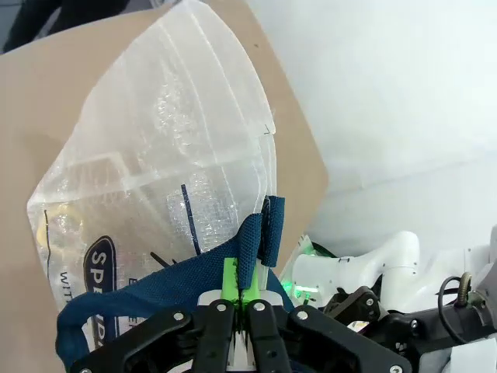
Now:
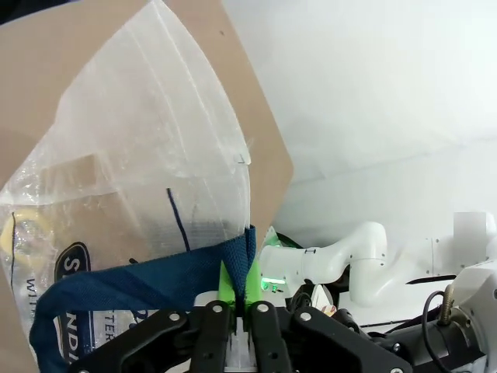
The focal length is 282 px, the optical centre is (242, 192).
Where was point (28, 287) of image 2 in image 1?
[62, 280]
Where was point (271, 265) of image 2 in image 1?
[304, 273]
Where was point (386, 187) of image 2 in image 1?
[422, 197]
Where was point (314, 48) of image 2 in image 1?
[347, 57]
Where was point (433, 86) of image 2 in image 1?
[465, 92]
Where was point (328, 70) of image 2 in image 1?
[362, 79]
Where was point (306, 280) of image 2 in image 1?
[339, 289]
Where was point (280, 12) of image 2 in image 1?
[312, 23]
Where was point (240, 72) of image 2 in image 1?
[274, 83]
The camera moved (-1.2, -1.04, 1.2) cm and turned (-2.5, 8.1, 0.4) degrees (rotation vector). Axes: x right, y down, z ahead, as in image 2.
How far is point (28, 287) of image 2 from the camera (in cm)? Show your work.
Match in image 1: (62, 280)
Lens distortion: too large to triangulate
Depth by eye ≈ 23.1 cm
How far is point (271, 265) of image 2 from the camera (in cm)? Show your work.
Match in image 1: (304, 273)
Lens distortion: small
Without the rotation = (304, 273) rotated by (2.5, -8.1, -0.4) degrees = (263, 258)
Shift in x = 263 − 271 = -8 px, too small to triangulate
Depth by eye ≈ 83.9 cm
